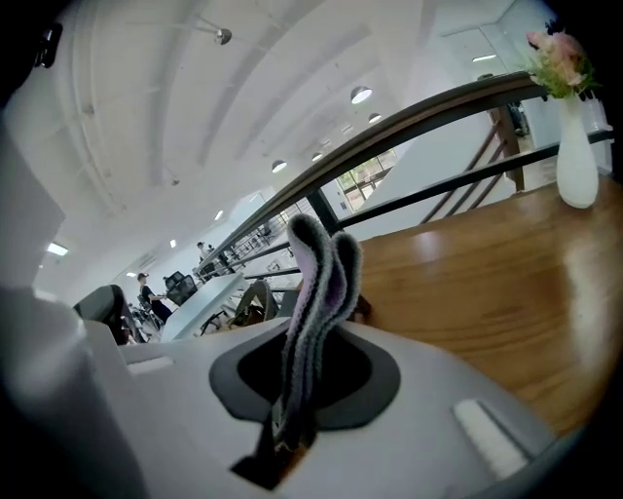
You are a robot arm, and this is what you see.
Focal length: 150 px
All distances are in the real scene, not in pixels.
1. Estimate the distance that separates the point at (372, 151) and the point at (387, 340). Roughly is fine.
20 inches
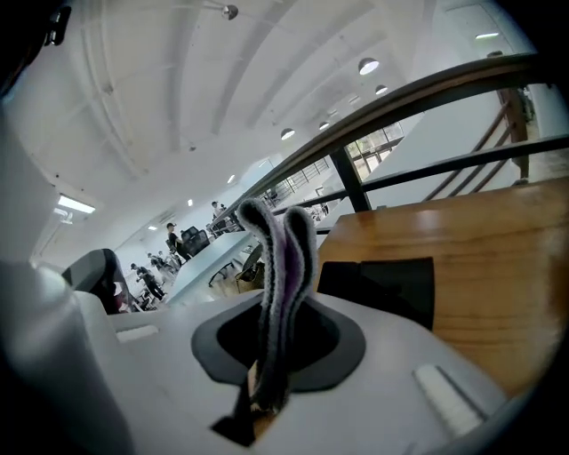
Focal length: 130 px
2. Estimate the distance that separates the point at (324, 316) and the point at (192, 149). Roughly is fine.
219 inches
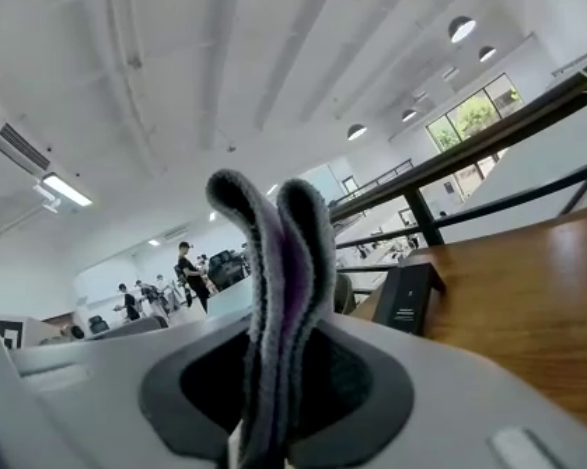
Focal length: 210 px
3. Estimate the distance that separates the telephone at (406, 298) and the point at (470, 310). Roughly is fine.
7 inches
